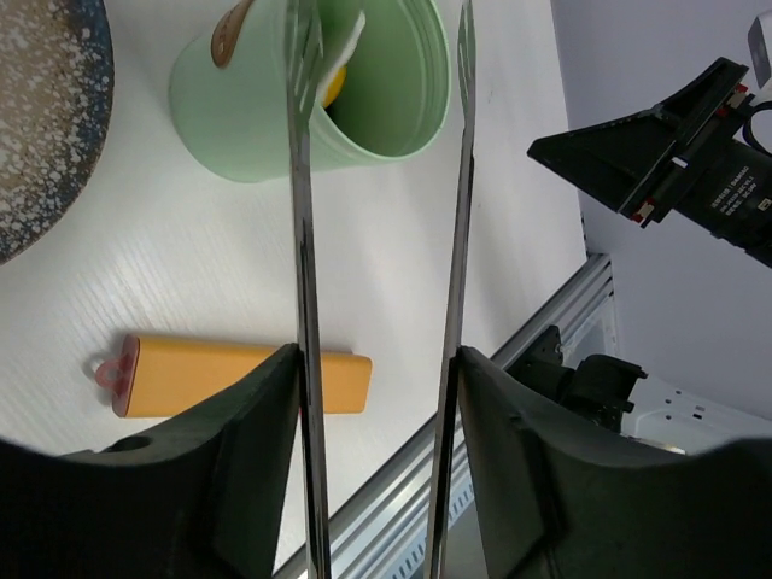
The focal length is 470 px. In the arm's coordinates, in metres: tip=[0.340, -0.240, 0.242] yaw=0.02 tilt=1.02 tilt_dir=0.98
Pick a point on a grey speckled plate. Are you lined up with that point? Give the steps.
Grey speckled plate: pixel (54, 41)
Spot straight below the gripper: (149, 297)
Error right in the picture ≈ -0.049 m
Error up in the picture ≈ 0.146 m
Picture right, in the arm's axes = (cos(yaw), sin(yaw)) = (cos(0.02), sin(0.02)) = (1.000, 0.020)
Picture up, in the arm's axes = (-sin(yaw), cos(yaw)) = (-0.020, 1.000)
Move = error right × picture right + error up × picture up = -0.049 × (1.000, 0.020) + 0.146 × (-0.020, 1.000) = (-0.052, 0.145) m
Goal = tip + move = (0.340, -0.240) + (-0.052, 0.145) = (0.288, -0.095) m
Length of the move = √((-0.052)² + 0.145²) = 0.154 m
Lined up (within 0.02 m)? 0.154 ≥ 0.02, so no
